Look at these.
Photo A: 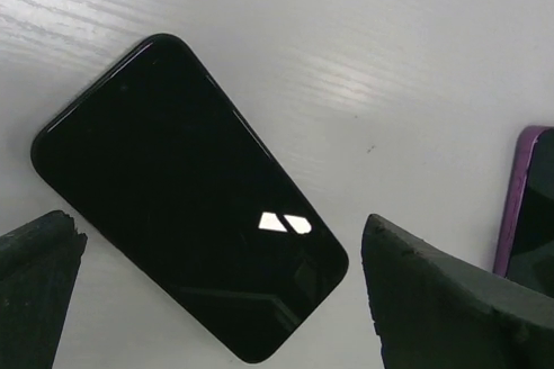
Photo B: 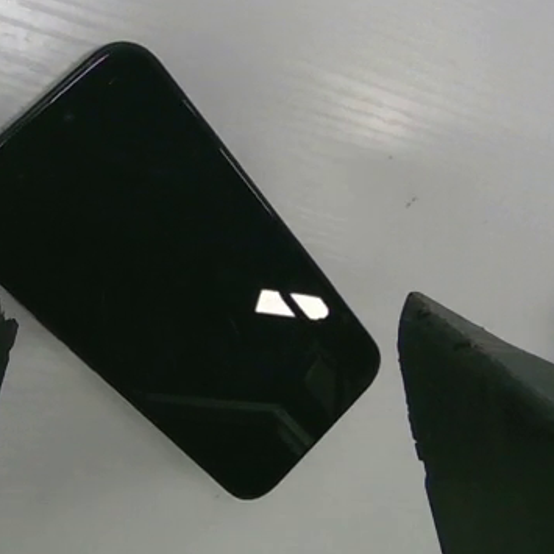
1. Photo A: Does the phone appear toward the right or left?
left
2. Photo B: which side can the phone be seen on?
left
